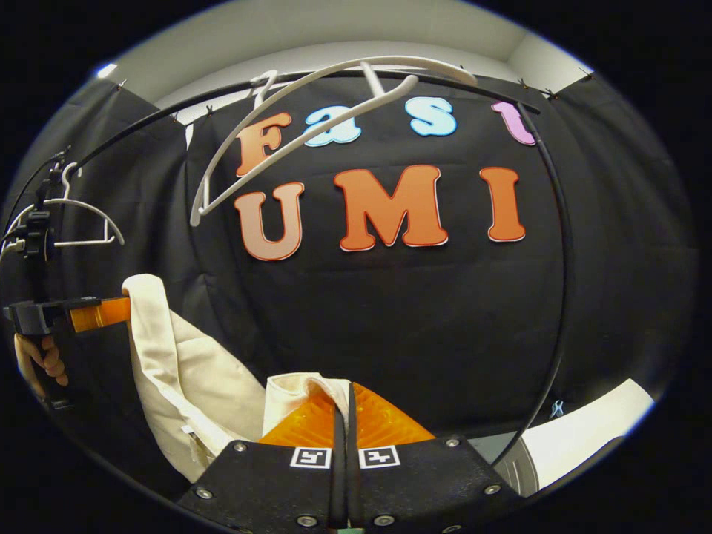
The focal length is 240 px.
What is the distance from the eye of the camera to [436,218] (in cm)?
79.5

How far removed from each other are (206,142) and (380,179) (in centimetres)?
96.1

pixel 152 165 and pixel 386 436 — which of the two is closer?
pixel 386 436

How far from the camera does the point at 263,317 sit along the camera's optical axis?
985 millimetres

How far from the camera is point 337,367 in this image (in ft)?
3.063

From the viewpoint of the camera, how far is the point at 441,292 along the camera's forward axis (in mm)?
818

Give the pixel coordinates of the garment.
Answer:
(187,386)

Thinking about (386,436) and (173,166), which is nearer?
(386,436)

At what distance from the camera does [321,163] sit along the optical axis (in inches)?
33.86

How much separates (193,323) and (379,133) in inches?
48.69

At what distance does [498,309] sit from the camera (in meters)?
0.781

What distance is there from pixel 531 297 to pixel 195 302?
4.758ft

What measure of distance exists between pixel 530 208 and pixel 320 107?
104.1cm

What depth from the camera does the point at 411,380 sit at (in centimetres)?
87.6

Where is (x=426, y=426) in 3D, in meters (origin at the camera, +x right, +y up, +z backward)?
(0.360, -0.865, -0.860)

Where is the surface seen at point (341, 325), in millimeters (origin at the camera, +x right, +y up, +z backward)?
(-55, -264, -908)

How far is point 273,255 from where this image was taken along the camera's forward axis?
0.938 m

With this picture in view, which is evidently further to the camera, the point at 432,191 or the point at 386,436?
the point at 432,191
